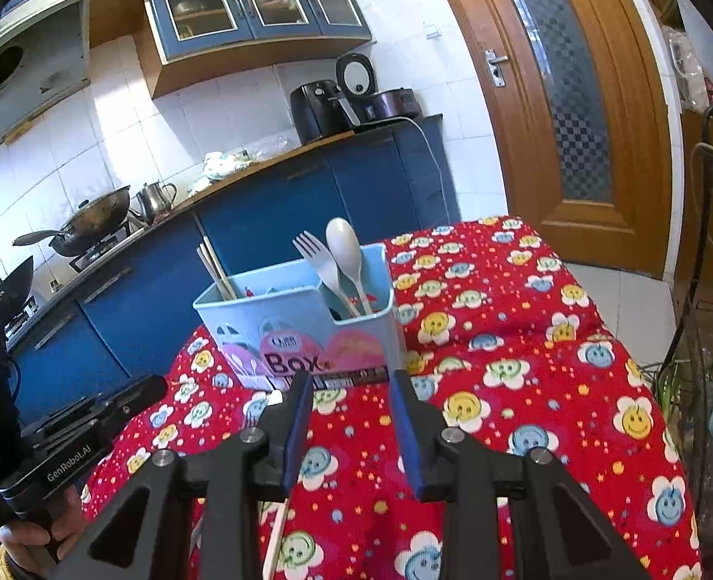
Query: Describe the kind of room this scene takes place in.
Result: It is a kitchen with cabinets, a counter and a stove.
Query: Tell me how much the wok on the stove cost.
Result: The photo can't show what the wok cost, so I can't tell.
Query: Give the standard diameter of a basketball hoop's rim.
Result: 18 inches (about 46 cm)
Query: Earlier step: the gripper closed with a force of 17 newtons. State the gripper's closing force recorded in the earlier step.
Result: The recorded closing force was 17 newtons.
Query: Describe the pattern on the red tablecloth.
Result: Smiley-faced flowers and small dots
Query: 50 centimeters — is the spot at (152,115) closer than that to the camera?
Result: Nope.
